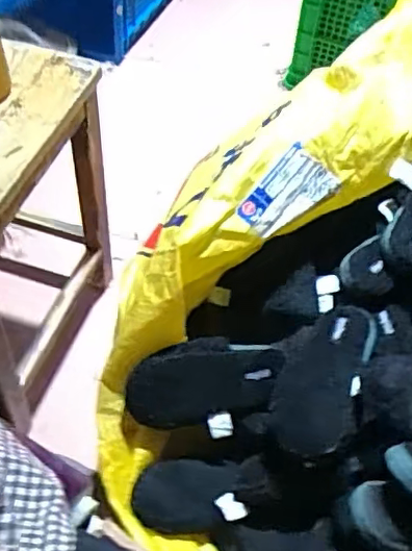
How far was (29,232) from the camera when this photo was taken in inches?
42.22

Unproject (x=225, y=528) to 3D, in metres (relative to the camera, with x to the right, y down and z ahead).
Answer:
(0.023, 0.309, 0.773)

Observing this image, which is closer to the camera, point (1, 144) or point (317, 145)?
point (1, 144)

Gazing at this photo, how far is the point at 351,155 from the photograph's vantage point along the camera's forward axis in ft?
2.705

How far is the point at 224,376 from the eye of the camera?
31.85 inches

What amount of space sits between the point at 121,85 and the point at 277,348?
986 millimetres

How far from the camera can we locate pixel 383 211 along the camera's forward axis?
0.900 meters

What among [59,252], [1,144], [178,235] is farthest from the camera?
[59,252]

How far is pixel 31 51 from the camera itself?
0.776 meters

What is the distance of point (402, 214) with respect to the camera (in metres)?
0.872

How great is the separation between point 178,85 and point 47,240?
698mm

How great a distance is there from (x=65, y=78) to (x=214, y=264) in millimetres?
309

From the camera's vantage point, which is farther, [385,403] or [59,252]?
[59,252]

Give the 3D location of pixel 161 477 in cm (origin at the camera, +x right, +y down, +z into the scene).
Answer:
(-5.7, 25.6, 79.5)

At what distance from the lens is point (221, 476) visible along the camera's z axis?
814 mm

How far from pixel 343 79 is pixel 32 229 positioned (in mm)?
579

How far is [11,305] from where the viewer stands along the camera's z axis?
3.541ft

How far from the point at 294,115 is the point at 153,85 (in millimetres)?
797

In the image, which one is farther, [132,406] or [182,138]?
[182,138]

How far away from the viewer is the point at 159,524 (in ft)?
2.504

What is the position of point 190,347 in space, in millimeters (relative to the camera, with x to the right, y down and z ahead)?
(-20, 93, 808)

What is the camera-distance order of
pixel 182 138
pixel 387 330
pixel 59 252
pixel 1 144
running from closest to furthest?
pixel 1 144 → pixel 387 330 → pixel 59 252 → pixel 182 138

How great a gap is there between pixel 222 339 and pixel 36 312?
417mm
